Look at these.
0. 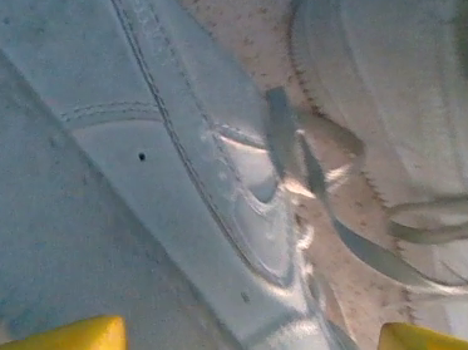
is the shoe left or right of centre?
right

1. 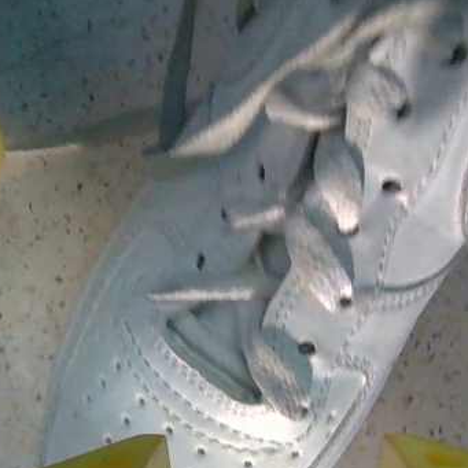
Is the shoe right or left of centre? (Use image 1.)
right

